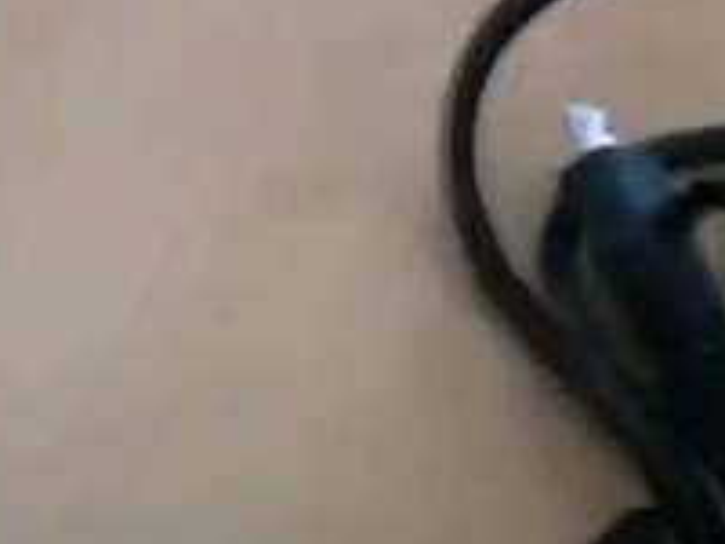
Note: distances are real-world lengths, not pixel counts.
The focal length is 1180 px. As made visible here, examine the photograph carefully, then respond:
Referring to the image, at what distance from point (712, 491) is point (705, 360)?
0.011m

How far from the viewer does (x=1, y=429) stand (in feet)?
0.367

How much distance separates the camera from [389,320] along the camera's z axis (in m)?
0.118

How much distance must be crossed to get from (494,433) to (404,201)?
1.02 inches

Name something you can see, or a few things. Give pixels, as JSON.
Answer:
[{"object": "black cable", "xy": [719, 288]}]

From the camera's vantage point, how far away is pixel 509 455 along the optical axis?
11.4cm

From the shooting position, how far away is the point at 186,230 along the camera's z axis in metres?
0.121

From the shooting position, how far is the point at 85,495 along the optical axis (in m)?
0.110

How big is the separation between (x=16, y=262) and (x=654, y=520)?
0.206 feet

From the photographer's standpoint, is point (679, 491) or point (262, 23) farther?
point (262, 23)

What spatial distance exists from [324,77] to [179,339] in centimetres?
3.2

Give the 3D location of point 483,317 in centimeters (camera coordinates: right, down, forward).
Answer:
(1.2, 0.5, 11.9)

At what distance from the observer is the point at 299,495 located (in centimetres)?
11.1

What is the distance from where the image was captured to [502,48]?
0.131 m

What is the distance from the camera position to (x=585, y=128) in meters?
0.125

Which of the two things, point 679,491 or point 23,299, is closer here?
point 679,491

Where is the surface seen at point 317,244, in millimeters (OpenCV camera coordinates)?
(-4, -3, 121)
